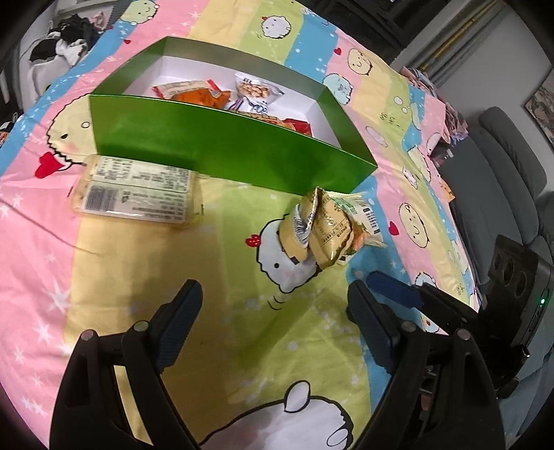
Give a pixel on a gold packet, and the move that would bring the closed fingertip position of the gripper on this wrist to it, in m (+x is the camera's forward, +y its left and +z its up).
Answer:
[318,228], offset (0.040, -0.033, 0.033)

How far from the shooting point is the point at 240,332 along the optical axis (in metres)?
0.133

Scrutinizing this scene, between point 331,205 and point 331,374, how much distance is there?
0.140 meters

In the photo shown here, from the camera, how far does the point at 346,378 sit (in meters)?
0.140

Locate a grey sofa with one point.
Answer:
[502,166]

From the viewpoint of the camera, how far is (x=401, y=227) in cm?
31.0

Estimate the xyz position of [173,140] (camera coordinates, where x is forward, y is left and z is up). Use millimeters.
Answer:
(142, 81, 67)

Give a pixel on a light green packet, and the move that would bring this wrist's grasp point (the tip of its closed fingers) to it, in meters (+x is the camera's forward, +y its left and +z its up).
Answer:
(365,215), offset (0.072, -0.090, 0.046)

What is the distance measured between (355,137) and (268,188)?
12.6cm

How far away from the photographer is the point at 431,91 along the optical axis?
1.959ft

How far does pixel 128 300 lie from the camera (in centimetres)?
10.8

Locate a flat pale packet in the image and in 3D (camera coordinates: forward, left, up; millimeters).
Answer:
(134,189), at (130, 106, 27)

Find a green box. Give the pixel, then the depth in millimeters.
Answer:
[221, 145], 157 millimeters

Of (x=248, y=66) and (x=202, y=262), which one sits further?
(x=248, y=66)

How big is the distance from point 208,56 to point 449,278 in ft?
1.948

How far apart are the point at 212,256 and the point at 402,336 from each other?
0.136 meters

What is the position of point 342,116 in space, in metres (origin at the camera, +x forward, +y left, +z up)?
(0.255, -0.090, 0.150)

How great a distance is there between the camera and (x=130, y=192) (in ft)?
0.416

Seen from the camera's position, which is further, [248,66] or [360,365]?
[248,66]

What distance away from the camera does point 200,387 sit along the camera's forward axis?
0.323 feet

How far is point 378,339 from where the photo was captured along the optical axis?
7.2 centimetres

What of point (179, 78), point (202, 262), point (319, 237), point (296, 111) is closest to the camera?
point (202, 262)
